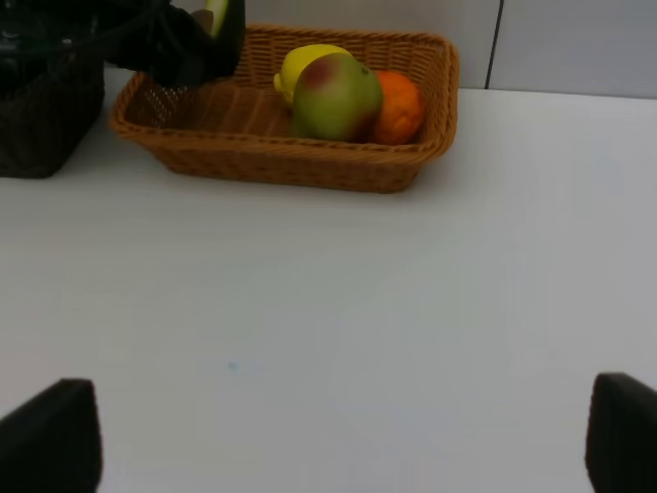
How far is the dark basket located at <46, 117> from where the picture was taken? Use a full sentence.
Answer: In this image, the depth of the dark basket located at <46, 117> is roughly 0.56 m.
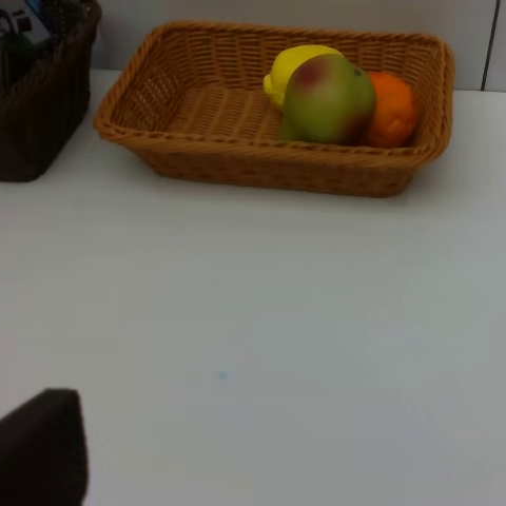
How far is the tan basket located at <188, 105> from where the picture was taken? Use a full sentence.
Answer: In this image, the depth of the tan basket located at <188, 105> is roughly 0.66 m.
